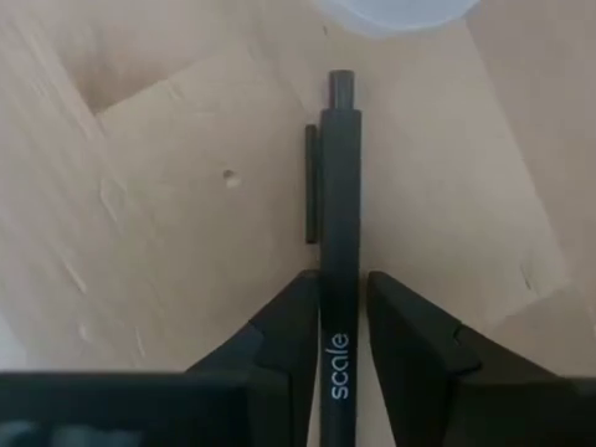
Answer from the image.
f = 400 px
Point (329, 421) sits 10 centimetres from the camera.
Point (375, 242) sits 11 centimetres from the camera.
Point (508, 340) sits 11 centimetres from the camera.
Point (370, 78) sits 10 centimetres from the camera.
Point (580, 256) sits 11 centimetres from the camera.
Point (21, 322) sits 10 centimetres from the camera.
